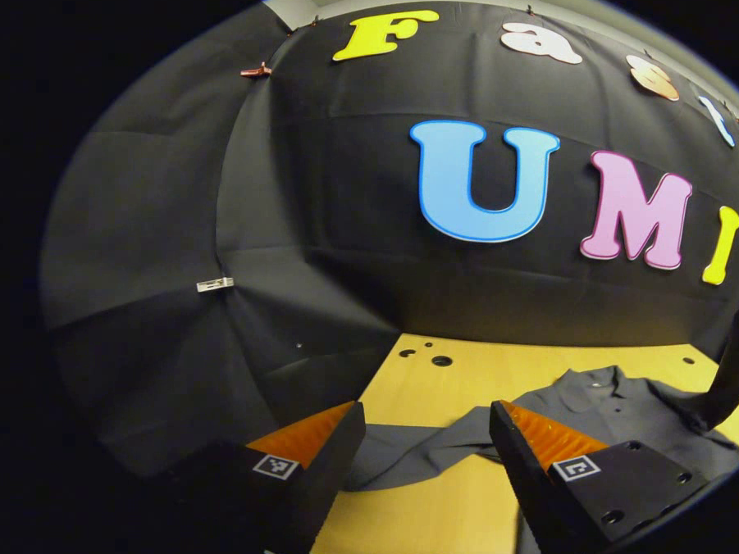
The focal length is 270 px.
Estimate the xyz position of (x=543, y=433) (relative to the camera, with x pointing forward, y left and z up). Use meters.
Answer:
(0.080, -0.075, -0.083)

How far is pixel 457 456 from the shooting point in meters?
0.289

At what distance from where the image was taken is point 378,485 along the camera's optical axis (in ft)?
0.812

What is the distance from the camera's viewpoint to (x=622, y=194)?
36.7 centimetres

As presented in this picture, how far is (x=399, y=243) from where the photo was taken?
61.4cm

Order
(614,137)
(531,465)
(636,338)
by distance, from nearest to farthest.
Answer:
(531,465) → (614,137) → (636,338)

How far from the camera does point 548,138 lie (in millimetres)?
408

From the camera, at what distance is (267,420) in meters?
0.627

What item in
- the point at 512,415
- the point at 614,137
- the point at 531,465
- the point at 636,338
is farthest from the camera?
the point at 636,338

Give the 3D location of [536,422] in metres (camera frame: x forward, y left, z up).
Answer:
(0.092, -0.078, -0.084)

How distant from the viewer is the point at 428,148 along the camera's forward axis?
507 millimetres

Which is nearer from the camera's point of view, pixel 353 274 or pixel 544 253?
pixel 544 253

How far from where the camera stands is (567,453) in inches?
2.26

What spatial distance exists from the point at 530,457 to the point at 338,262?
64.6 centimetres

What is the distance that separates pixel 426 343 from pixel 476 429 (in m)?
0.364

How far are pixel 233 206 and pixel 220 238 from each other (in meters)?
0.098

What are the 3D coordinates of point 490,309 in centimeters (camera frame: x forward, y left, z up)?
(60.6, -30.4, -9.3)

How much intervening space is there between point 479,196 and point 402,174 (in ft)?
0.592

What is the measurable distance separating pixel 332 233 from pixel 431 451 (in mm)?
575

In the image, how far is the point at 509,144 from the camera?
448 millimetres

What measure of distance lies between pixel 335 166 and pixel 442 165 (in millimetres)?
254

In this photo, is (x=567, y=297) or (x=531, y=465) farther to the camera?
(x=567, y=297)

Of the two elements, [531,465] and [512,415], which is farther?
[512,415]
